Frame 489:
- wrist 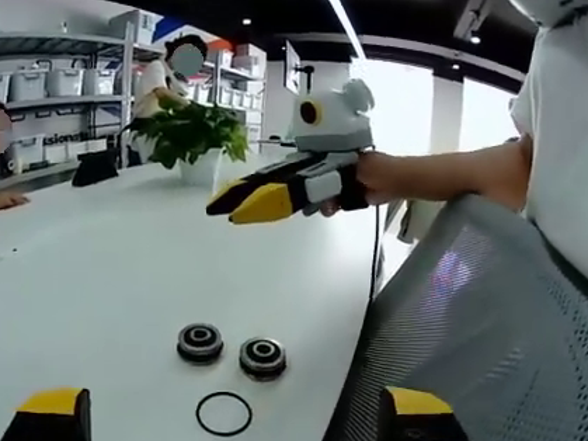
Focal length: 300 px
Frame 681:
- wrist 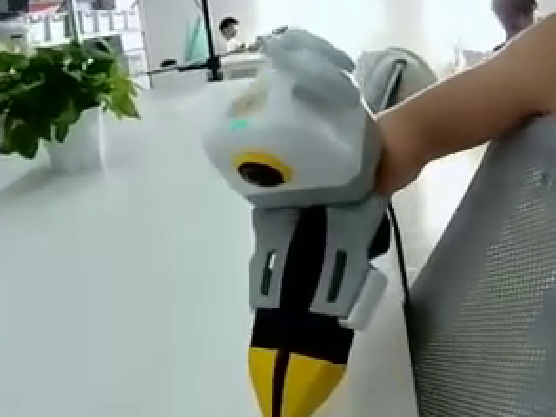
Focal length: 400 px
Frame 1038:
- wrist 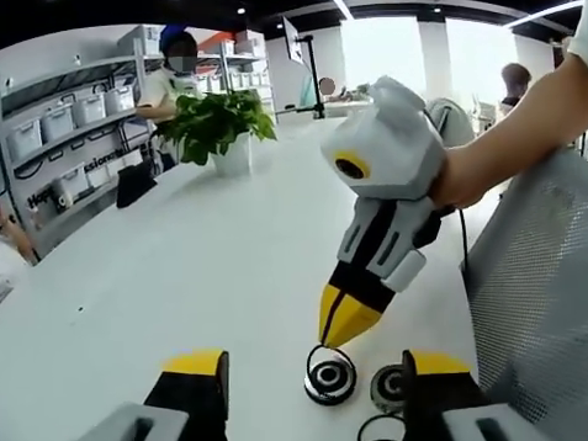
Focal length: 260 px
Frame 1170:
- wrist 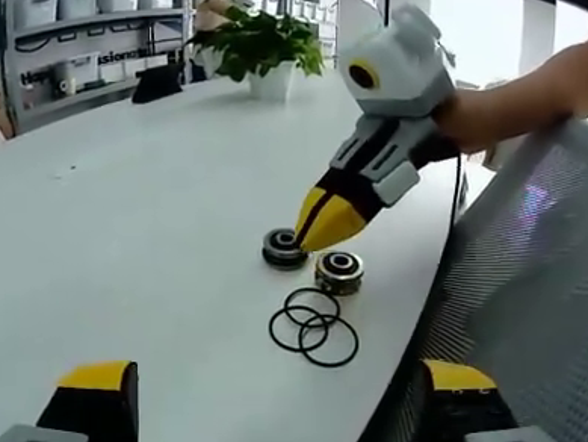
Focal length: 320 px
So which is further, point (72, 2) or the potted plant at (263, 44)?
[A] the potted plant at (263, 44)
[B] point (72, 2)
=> [B]
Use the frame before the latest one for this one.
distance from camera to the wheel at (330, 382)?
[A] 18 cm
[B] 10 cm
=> [A]
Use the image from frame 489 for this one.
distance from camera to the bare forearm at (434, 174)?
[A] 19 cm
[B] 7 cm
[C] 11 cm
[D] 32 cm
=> [D]
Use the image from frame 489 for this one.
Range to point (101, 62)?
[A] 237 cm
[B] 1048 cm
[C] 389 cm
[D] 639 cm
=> [A]
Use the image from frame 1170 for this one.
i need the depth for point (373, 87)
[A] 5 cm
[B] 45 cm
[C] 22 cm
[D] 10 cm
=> [C]
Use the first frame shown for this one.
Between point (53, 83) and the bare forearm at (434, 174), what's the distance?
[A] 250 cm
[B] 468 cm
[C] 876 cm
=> [A]
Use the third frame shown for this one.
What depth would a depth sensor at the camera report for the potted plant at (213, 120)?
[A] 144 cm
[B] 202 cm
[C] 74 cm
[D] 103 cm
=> [C]
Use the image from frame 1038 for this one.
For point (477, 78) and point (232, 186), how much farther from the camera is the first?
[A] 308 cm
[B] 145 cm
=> [A]
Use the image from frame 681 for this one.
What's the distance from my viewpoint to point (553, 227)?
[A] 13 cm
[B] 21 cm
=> [B]
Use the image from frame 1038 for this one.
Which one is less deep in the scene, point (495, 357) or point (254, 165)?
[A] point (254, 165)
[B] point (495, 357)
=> [B]
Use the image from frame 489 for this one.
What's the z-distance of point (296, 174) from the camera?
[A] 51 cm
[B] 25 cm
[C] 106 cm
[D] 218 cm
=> [B]
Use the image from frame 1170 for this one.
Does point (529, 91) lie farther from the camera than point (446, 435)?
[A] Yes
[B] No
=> [A]
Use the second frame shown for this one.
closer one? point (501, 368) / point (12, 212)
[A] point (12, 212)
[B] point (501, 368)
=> [B]
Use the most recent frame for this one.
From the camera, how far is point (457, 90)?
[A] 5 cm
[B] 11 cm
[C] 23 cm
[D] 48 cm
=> [C]
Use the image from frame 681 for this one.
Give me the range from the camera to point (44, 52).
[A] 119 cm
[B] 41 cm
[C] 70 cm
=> [C]
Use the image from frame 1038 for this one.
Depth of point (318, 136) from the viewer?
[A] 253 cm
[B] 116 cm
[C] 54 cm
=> [B]
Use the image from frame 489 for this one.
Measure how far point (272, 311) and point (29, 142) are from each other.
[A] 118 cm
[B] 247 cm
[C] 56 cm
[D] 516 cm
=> [B]
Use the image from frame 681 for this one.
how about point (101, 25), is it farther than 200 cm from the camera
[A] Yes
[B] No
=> [A]
